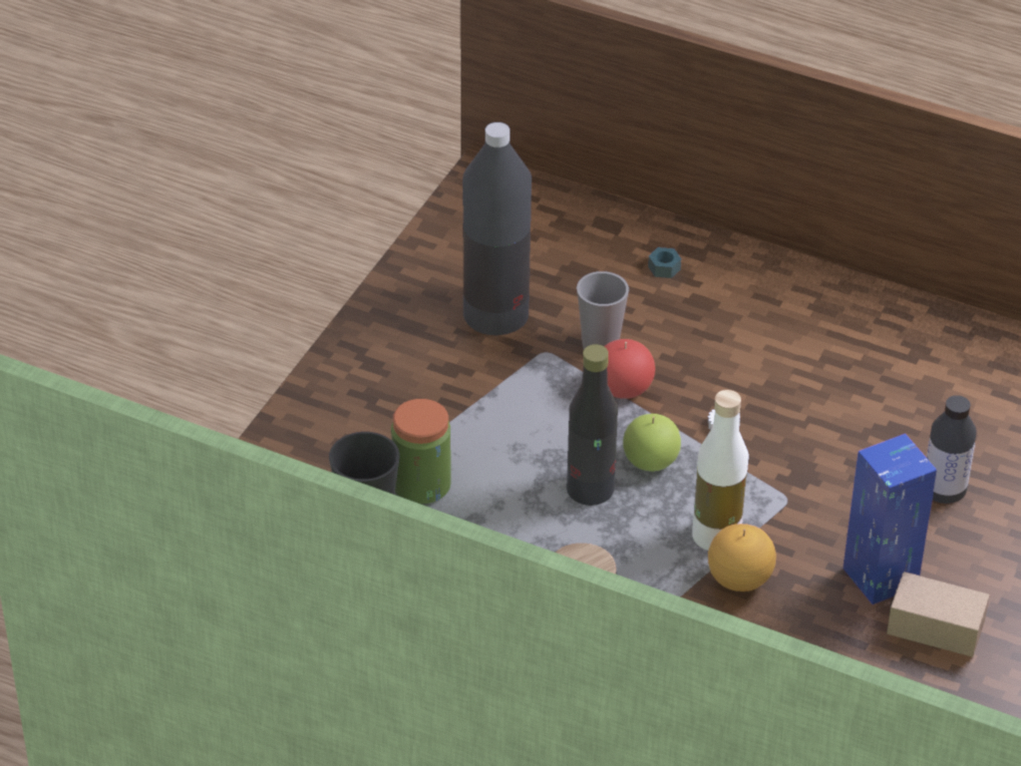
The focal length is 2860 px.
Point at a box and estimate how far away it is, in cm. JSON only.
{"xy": [938, 613], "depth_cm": 336.8}
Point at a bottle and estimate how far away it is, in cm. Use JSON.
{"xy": [720, 473], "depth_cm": 340.9}
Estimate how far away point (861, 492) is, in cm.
337.1
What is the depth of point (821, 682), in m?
2.66
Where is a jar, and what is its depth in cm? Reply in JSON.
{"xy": [422, 451], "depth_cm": 348.5}
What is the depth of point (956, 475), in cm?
353.3
